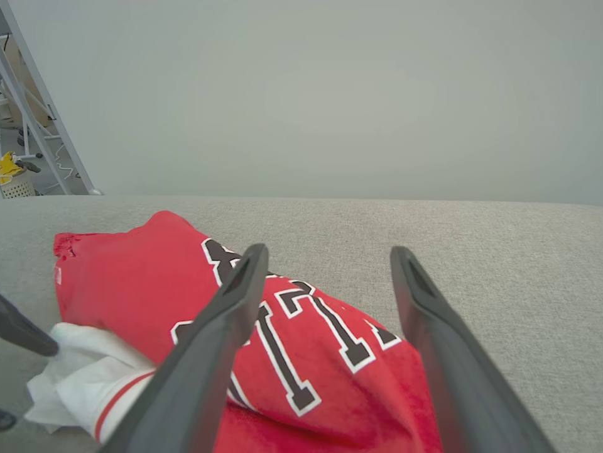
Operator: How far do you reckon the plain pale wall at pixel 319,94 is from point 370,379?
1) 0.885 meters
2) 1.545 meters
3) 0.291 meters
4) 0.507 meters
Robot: 4
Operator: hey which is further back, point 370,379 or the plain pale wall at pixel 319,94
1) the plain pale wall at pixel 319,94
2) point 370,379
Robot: 1
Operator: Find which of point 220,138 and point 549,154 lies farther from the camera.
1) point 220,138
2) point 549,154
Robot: 1
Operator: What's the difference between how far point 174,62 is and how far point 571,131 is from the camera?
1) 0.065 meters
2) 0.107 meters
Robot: 2
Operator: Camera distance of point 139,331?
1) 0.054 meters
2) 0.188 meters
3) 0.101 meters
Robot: 2
